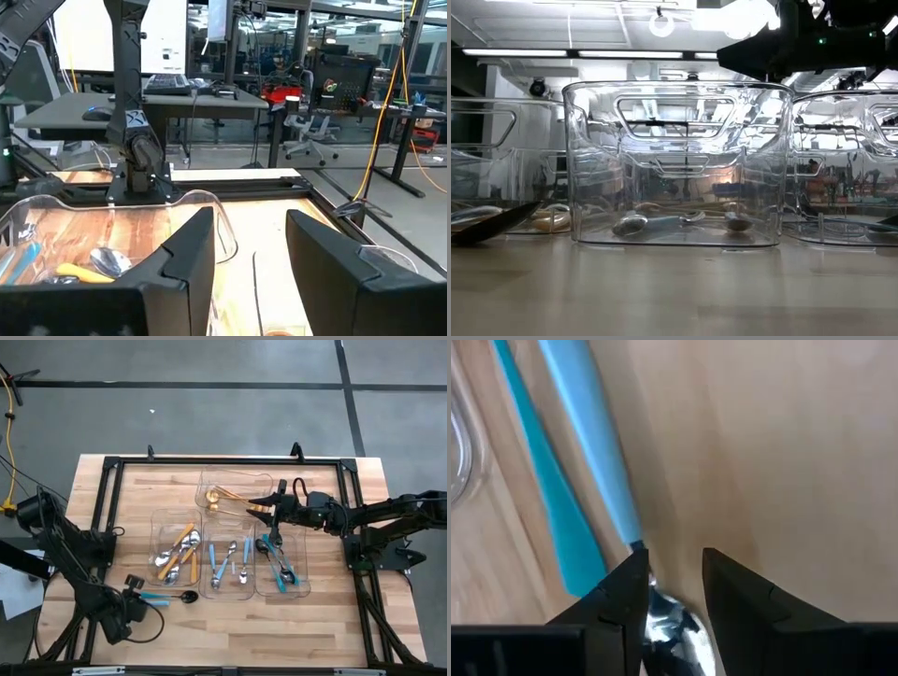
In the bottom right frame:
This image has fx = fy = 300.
the surface at (701, 607) ↔ the surface at (897, 397) distance - 10.6 cm.
estimated depth of the light-blue-handled spoon at (602, 461) - 11.3 cm.
Euclidean the light-blue-handled spoon at (602, 461)–the surface at (868, 550) - 10.7 cm.
distance from the surface at (841, 470) to the surface at (718, 463) - 4.5 cm.
the surface at (701, 607) depth estimate - 12.4 cm.
distance camera to the surface at (841, 470) - 11.6 cm.
depth at the surface at (765, 453) - 11.6 cm.
the surface at (897, 397) camera distance - 11.3 cm.
